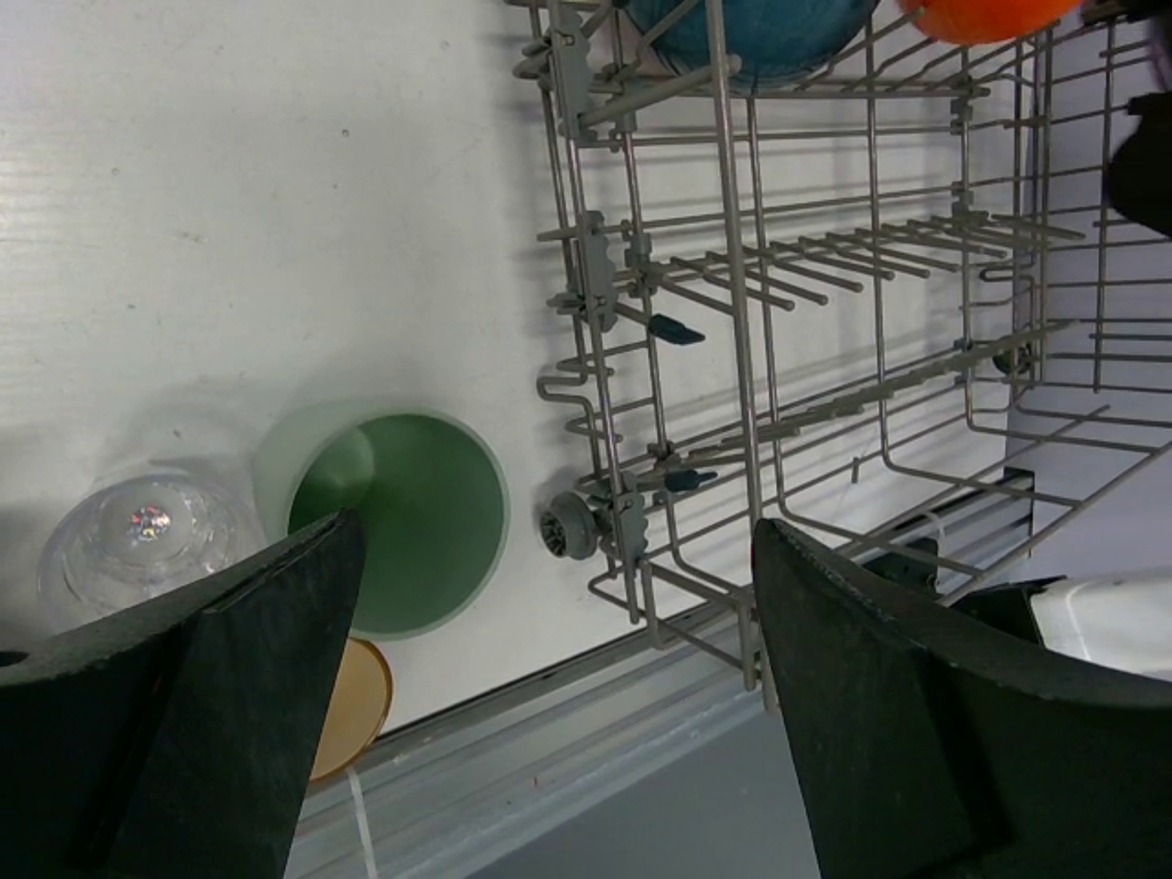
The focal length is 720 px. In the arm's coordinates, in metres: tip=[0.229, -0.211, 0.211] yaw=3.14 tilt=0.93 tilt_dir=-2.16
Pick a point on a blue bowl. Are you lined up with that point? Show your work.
Blue bowl: pixel (782, 37)
Going straight down, the gripper lands at: (295, 427)
Gap right in the picture ~ 0.165 m
Gap up in the picture ~ 0.160 m
Picture right, in the arm's axes = (cos(yaw), sin(yaw)) = (cos(3.14), sin(3.14)) = (-1.000, 0.002)
Picture up, in the arm's axes = (-sin(yaw), cos(yaw)) = (-0.002, -1.000)
Move = gap right * picture right + gap up * picture up = 0.165 * (-1.000, 0.002) + 0.160 * (-0.002, -1.000) = (-0.165, -0.160) m
New position = tip + move = (0.229, -0.211) + (-0.165, -0.160) = (0.064, -0.371) m
Length of the move = sqrt((-0.165)**2 + (-0.160)**2) = 0.230 m
Lined up (within 0.02 m)? 0.230 >= 0.02, so no
